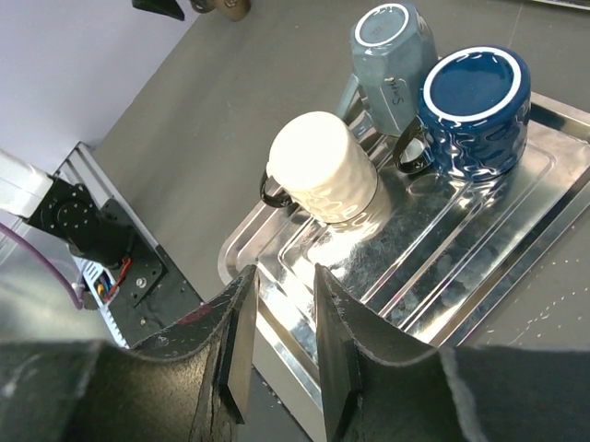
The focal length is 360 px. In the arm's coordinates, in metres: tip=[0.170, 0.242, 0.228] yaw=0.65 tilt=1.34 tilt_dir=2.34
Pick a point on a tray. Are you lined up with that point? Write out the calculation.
Tray: pixel (461, 267)
Where the gripper would land if lowered vertically: (395, 337)
Offset right in the picture ≈ 0.066 m
Offset up in the picture ≈ 0.055 m
Picture right, in the arm's axes = (cos(yaw), sin(yaw)) = (cos(0.65), sin(0.65)) = (0.796, 0.605)
Picture up, in the arm's axes = (-sin(yaw), cos(yaw)) = (-0.605, 0.796)
Move = offset right × picture right + offset up × picture up = 0.066 × (0.796, 0.605) + 0.055 × (-0.605, 0.796) = (0.019, 0.084) m
Goal = tip + move = (0.170, 0.242) + (0.019, 0.084) = (0.189, 0.326) m
Length of the move = √(0.019² + 0.084²) = 0.086 m
Lined up (within 0.02 m)? 0.086 ≥ 0.02, so no
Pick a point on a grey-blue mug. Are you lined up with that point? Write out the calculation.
Grey-blue mug: pixel (392, 51)
Where the gripper would land if lowered vertically: (395, 337)
Offset right in the picture ≈ 0.047 m
Offset up in the picture ≈ 0.213 m
Picture right, in the arm's axes = (cos(yaw), sin(yaw)) = (cos(0.65), sin(0.65)) = (0.796, 0.605)
Picture up, in the arm's axes = (-sin(yaw), cos(yaw)) = (-0.605, 0.796)
Move = offset right × picture right + offset up × picture up = 0.047 × (0.796, 0.605) + 0.213 × (-0.605, 0.796) = (-0.091, 0.198) m
Goal = tip + move = (0.170, 0.242) + (-0.091, 0.198) = (0.079, 0.440) m
Length of the move = √((-0.091)² + 0.198²) = 0.218 m
Lined up (within 0.02 m)? 0.218 ≥ 0.02, so no
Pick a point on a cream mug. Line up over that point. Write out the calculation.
Cream mug: pixel (323, 166)
Where the gripper would land if lowered vertically: (395, 337)
Offset right in the picture ≈ -0.029 m
Offset up in the picture ≈ 0.136 m
Picture right, in the arm's axes = (cos(yaw), sin(yaw)) = (cos(0.65), sin(0.65)) = (0.796, 0.605)
Picture up, in the arm's axes = (-sin(yaw), cos(yaw)) = (-0.605, 0.796)
Move = offset right × picture right + offset up × picture up = -0.029 × (0.796, 0.605) + 0.136 × (-0.605, 0.796) = (-0.105, 0.091) m
Goal = tip + move = (0.170, 0.242) + (-0.105, 0.091) = (0.065, 0.333) m
Length of the move = √((-0.105)² + 0.091²) = 0.139 m
Lined up before the move (within 0.02 m)? 0.139 ≥ 0.02, so no
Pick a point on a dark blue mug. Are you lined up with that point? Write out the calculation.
Dark blue mug: pixel (472, 110)
Where the gripper would land if lowered vertically: (395, 337)
Offset right in the picture ≈ 0.096 m
Offset up in the picture ≈ 0.151 m
Picture right, in the arm's axes = (cos(yaw), sin(yaw)) = (cos(0.65), sin(0.65)) = (0.796, 0.605)
Picture up, in the arm's axes = (-sin(yaw), cos(yaw)) = (-0.605, 0.796)
Move = offset right × picture right + offset up × picture up = 0.096 × (0.796, 0.605) + 0.151 × (-0.605, 0.796) = (-0.015, 0.178) m
Goal = tip + move = (0.170, 0.242) + (-0.015, 0.178) = (0.155, 0.420) m
Length of the move = √((-0.015)² + 0.178²) = 0.179 m
Lined up (within 0.02 m)? 0.179 ≥ 0.02, so no
